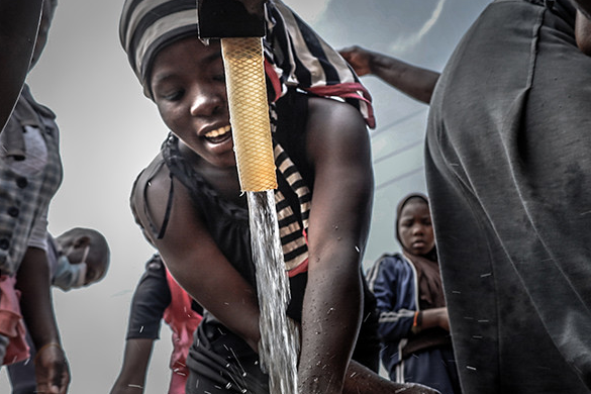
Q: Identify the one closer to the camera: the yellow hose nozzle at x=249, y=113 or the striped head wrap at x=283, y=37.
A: Closer: the yellow hose nozzle
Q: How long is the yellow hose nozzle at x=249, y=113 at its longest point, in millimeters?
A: Roughly 143 mm at its longest.
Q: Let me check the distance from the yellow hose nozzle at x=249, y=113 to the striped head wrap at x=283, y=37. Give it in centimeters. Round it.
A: roughly 81 cm
